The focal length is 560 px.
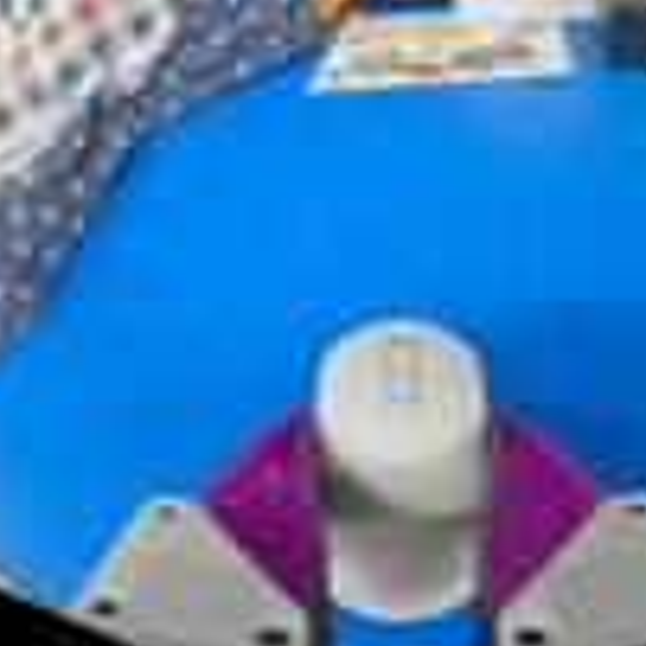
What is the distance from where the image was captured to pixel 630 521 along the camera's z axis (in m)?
0.092

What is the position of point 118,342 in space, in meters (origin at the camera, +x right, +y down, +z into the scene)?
(-0.109, 0.014, 0.286)

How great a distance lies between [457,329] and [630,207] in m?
0.117

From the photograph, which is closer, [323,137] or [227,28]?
[323,137]

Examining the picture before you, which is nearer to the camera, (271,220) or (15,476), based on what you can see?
(15,476)

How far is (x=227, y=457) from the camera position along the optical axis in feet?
0.746

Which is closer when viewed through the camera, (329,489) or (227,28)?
(329,489)

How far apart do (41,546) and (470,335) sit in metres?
0.218

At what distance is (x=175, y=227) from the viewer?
1.112 ft

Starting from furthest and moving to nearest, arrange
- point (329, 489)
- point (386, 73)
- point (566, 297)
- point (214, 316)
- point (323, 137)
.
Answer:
point (386, 73), point (323, 137), point (214, 316), point (566, 297), point (329, 489)

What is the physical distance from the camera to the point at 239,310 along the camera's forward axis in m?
0.281

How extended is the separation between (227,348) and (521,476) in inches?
6.86

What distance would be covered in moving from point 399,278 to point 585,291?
0.088m

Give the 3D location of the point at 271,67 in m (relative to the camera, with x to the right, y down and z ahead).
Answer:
(-0.051, -0.227, 0.466)

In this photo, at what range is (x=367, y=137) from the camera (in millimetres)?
352

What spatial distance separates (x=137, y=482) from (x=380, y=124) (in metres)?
0.272

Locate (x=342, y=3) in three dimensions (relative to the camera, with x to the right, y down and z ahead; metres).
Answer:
(0.013, -0.306, 0.479)

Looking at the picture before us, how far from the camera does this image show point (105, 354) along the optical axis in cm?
28.2

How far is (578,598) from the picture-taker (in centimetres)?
7.6

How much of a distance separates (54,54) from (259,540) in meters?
0.413

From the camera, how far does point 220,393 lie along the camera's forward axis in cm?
25.0

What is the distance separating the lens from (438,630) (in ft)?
0.538

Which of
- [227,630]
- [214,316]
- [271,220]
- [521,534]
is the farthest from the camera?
[271,220]
